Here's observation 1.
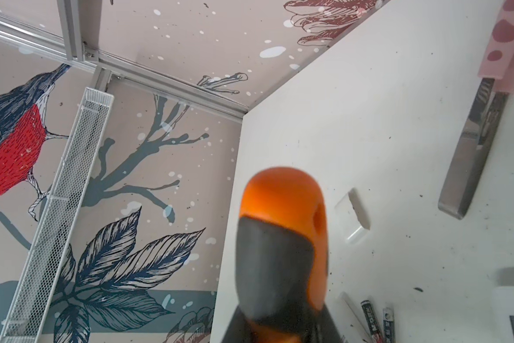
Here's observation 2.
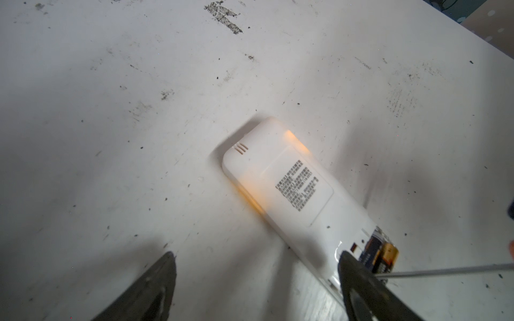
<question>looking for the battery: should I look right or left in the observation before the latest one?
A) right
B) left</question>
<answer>A)</answer>
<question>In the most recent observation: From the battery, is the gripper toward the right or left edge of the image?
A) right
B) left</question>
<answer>B)</answer>
